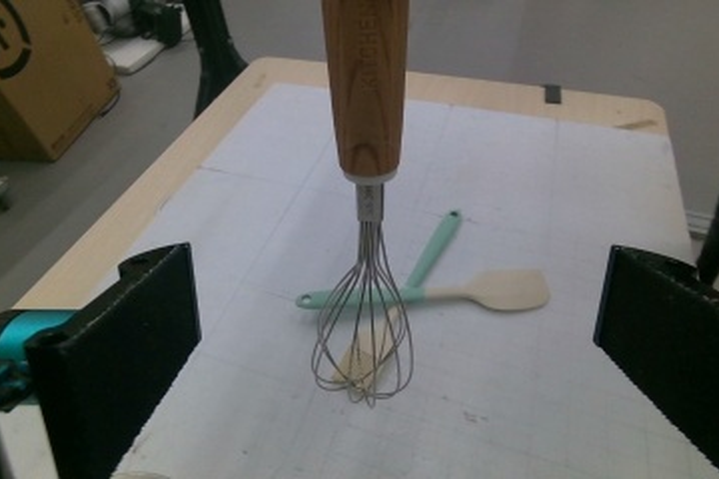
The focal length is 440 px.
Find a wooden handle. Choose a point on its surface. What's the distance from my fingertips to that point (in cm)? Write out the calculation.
Where the fingertips would meet: at (390, 267), depth ≈ 11.4 cm
Wooden handle: at (366, 24), depth ≈ 11.0 cm
Forward = object depth - fingertip depth = 11.0 - 11.4 = -0.4 cm
Right of the fingertips ≈ -0.6 cm
Down from the fingertips ≈ -6.2 cm
Total distance = sqrt(forward^2 + right^2 + down^2) = sqrt((-0.4)^2 + (-0.6)^2 + (-6.2)^2) = 6.2 cm
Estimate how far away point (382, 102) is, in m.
0.125
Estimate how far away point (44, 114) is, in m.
1.509
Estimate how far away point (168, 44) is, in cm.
210.0
